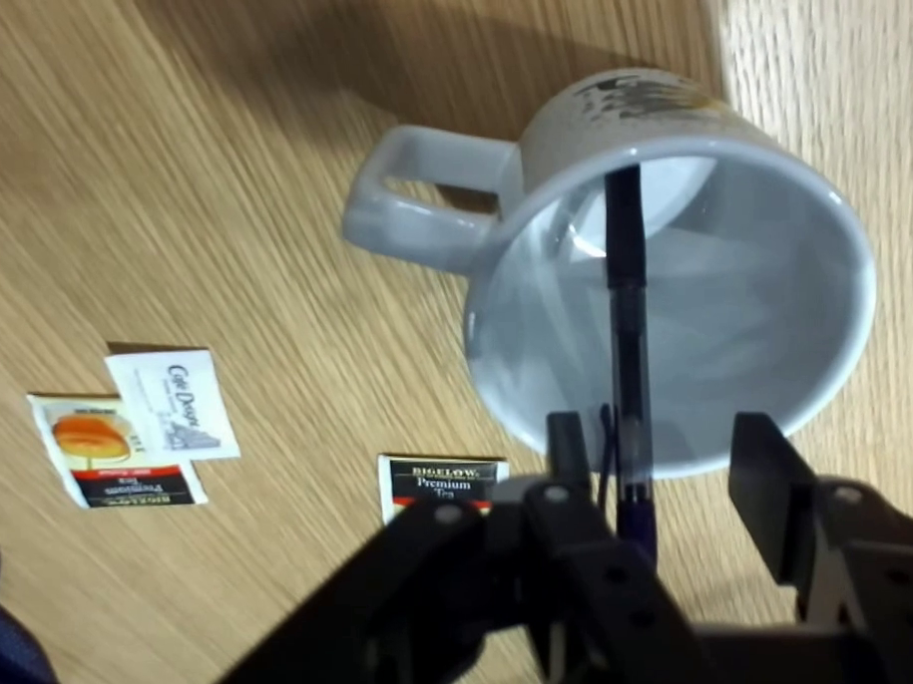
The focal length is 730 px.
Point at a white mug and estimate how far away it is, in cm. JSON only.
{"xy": [760, 257], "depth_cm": 19.1}
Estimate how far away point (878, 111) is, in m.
0.218
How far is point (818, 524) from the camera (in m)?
0.104
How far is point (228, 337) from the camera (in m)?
0.270
